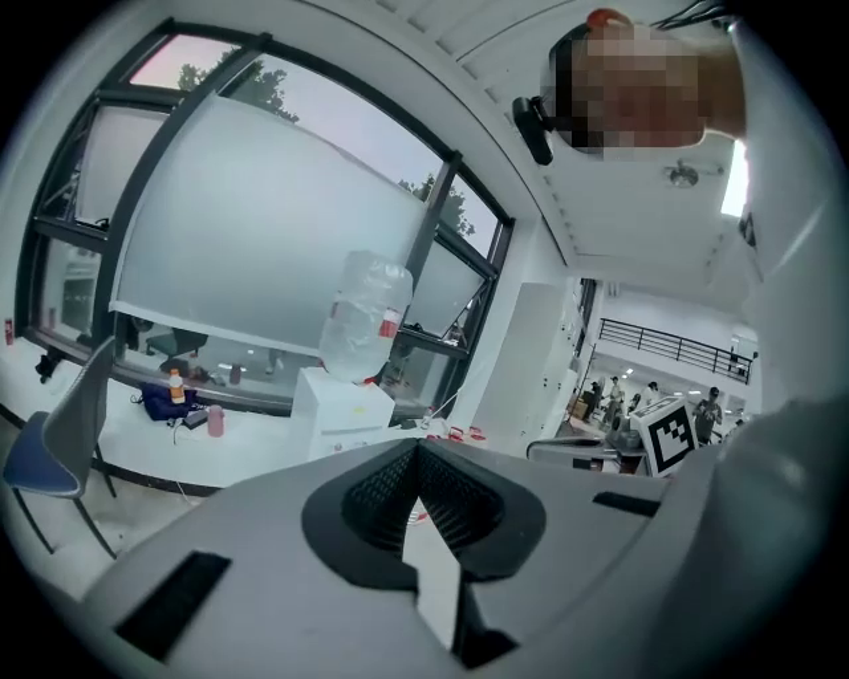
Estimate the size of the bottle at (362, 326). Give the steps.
Real size ~ 44.0 cm
Edge pixels: (345, 379), (385, 257)
Size in the image = sqrt((385 - 345)**2 + (379 - 257)**2) = 128 px
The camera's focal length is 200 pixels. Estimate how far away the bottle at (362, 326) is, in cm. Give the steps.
Distance from the camera = focal length * real size / size in the image = 200 * 44.0 / 128 = 68.8 cm
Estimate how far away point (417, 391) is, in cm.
195.0
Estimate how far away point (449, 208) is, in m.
1.572
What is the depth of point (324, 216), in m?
0.973
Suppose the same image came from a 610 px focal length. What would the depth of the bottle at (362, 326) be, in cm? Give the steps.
Distance from the camera = focal length * real size / size in the image = 610 * 44.0 / 128 = 209.7 cm
